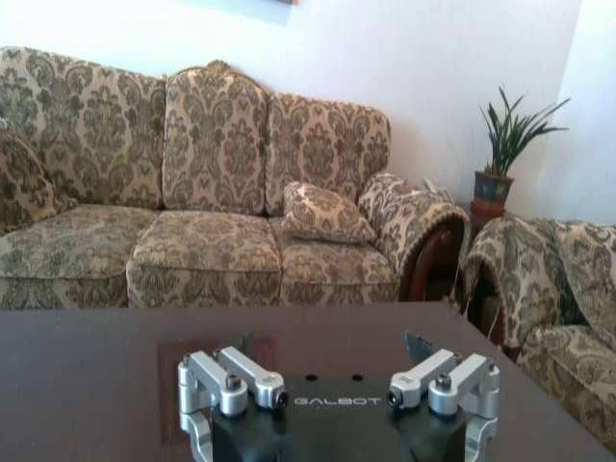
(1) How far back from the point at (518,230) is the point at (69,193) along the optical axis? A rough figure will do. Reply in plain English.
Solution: by 0.3 metres
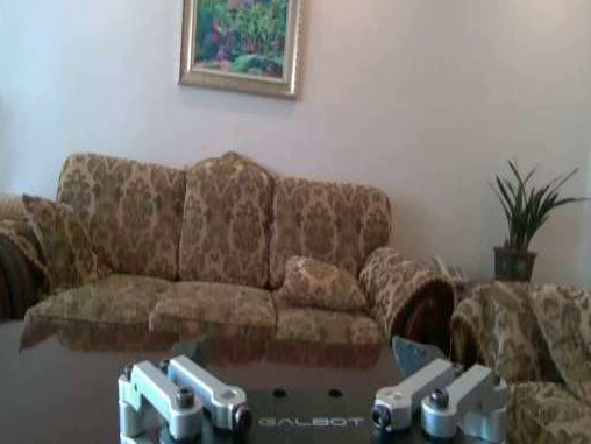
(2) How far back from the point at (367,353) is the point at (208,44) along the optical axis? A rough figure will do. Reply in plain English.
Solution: by 1.2 metres
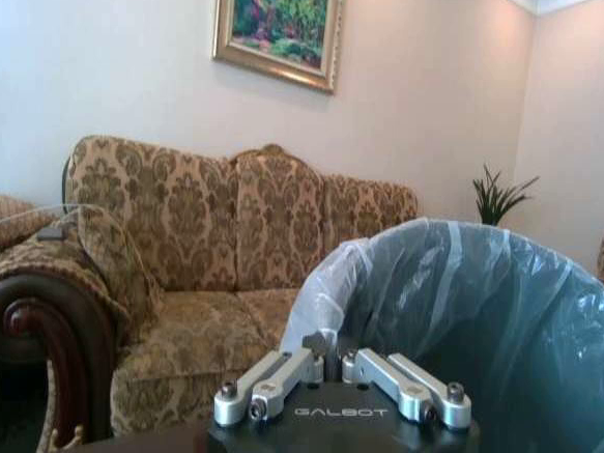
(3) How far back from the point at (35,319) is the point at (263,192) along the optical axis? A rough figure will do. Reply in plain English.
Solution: by 0.9 metres
